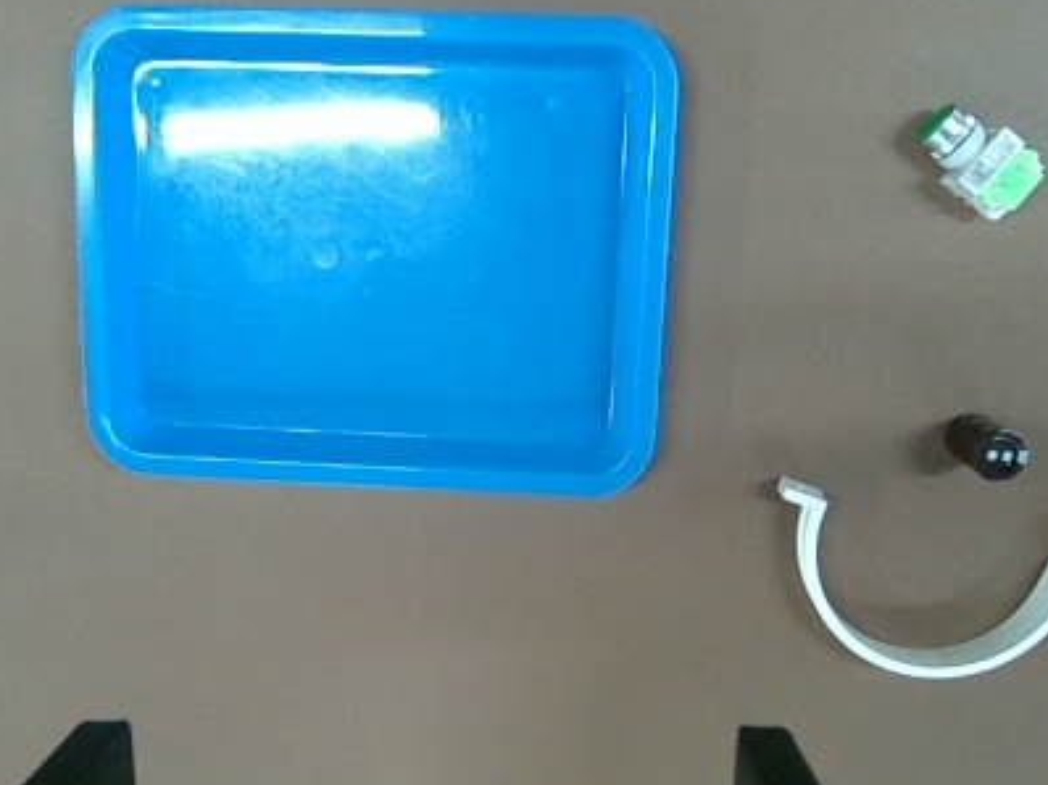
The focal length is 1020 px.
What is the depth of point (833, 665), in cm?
63.1
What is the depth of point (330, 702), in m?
0.654
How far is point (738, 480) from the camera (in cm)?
61.1
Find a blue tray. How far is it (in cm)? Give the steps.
Pixel: (375, 235)
Edges: (81, 245), (668, 257)
Span in pixels = √((668 - 81)² + (257 - 245)²) = 587 px
Physical span ≈ 33.1 cm
Depth = focal length × physical span / span in pixels = 1020 × 33.1 / 587 = 57.5 cm
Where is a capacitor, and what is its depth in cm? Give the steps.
Pixel: (978, 441)
Edges: (946, 428), (1021, 465)
Span in pixels = √((1021 - 946)² + (465 - 428)²) = 84 px
Physical span ≈ 4.7 cm
Depth = focal length × physical span / span in pixels = 1020 × 4.7 / 84 = 57.1 cm
